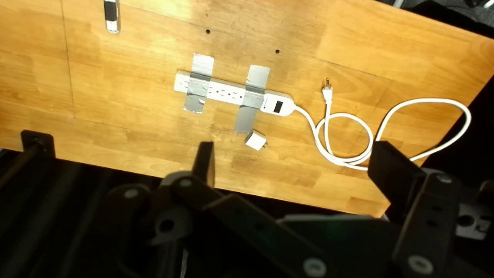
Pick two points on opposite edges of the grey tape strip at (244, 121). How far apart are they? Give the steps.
Actual span ~ 7.8 cm
Edge pixels: (241, 133), (249, 106)
Span in pixels = sqrt((249 - 241)**2 + (133 - 106)**2) = 28 px
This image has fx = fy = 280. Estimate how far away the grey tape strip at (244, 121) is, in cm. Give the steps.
Distance from the camera = focal length * actual span / span in pixels = 280 * 7.8 / 28 = 78.0 cm
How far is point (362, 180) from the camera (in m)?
0.854
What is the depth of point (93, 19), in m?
0.618
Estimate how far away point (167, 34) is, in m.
0.634
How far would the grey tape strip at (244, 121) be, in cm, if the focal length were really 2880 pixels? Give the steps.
Distance from the camera = focal length * actual span / span in pixels = 2880 * 7.8 / 28 = 802.3 cm
